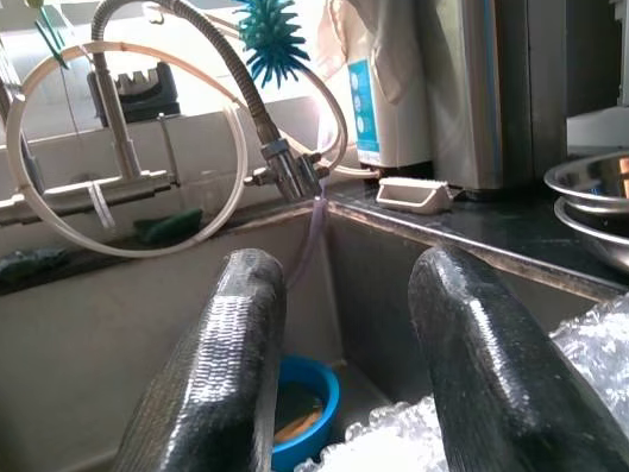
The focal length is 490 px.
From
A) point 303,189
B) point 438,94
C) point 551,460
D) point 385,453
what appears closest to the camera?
point 551,460

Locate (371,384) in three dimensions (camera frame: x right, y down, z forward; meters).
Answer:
(0.069, 0.181, 0.573)

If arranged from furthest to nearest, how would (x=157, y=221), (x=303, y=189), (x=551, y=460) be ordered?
(x=157, y=221) > (x=303, y=189) > (x=551, y=460)

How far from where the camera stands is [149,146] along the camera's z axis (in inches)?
20.83

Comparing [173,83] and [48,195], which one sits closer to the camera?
[48,195]

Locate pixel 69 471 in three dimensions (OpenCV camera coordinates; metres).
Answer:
(-0.273, 0.263, 0.523)

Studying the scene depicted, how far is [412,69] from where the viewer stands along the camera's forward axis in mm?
493

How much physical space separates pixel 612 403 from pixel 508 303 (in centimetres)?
9.5

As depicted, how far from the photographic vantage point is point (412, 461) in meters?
0.131

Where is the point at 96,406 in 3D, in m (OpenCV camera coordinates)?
(-0.242, 0.190, 0.526)

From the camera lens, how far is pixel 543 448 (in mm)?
59

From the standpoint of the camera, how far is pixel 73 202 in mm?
488

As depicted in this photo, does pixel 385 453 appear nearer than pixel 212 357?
No

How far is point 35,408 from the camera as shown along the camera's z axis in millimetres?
500

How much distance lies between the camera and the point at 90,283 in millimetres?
502

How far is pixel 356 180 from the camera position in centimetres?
59.9

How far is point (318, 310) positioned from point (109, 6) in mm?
407

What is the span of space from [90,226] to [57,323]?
0.352 feet

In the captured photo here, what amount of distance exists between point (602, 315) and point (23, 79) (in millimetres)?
526

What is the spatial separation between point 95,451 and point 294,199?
380mm

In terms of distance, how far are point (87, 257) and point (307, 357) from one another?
0.292 metres

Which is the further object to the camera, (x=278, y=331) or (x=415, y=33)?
(x=415, y=33)

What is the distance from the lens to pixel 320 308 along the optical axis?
615 mm
